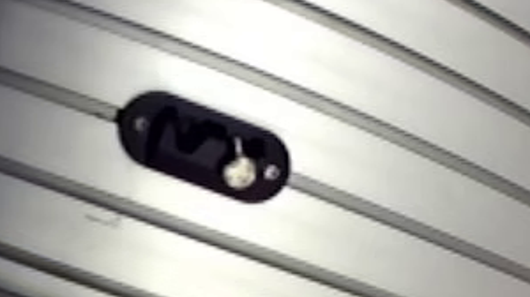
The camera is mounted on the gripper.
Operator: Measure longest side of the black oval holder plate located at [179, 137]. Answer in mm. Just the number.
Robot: 105
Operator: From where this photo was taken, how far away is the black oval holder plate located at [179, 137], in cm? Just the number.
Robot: 38.5
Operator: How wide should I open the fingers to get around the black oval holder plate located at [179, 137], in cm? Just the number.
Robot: 4.4
